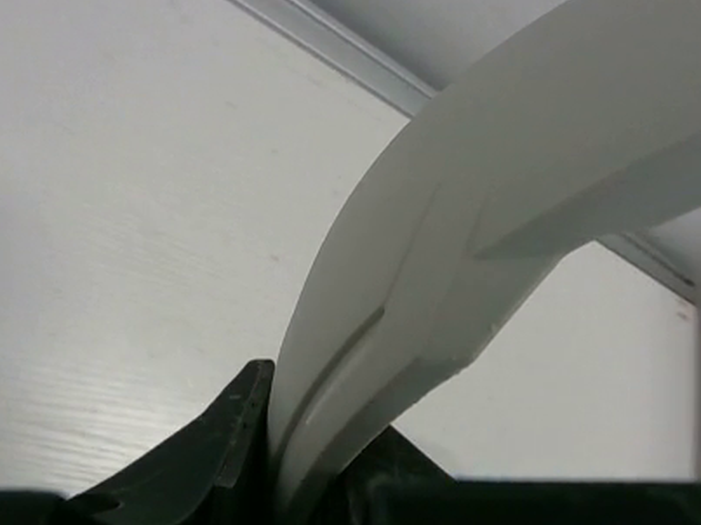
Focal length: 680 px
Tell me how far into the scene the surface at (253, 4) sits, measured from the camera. 0.505 m
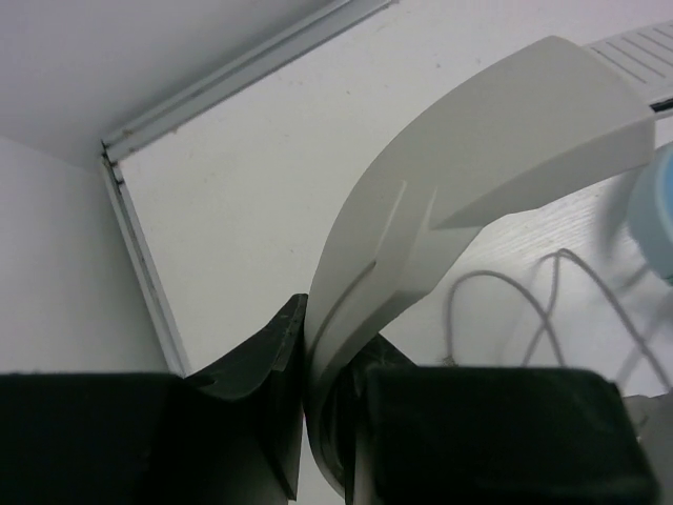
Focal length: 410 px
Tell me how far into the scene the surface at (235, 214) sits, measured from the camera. 0.501 m
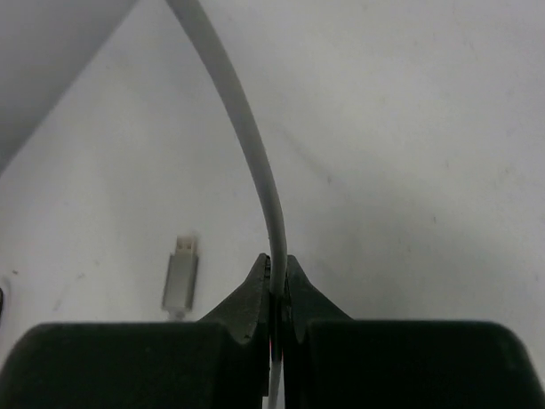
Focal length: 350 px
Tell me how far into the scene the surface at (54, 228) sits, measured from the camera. 0.341 m
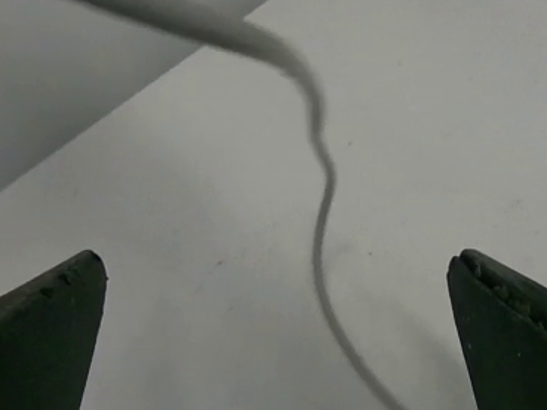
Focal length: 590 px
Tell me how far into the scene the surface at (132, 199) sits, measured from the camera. 0.340 m
